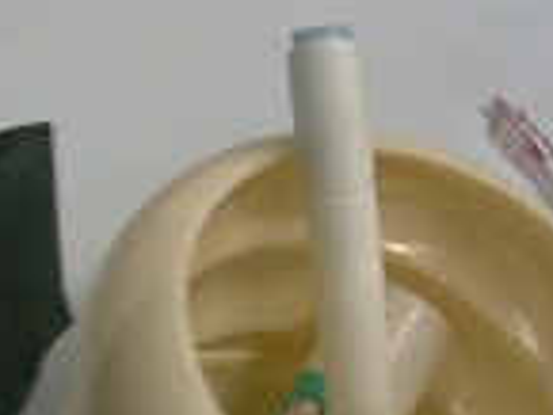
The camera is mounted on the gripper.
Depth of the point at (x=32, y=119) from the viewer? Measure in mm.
276 mm
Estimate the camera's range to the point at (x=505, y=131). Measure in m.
0.335 m
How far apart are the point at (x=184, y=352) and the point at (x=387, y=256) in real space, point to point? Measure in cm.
7.4 cm
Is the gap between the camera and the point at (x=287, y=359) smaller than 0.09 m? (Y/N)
N
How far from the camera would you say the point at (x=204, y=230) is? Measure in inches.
5.4 in
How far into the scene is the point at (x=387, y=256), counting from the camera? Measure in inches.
7.0 in
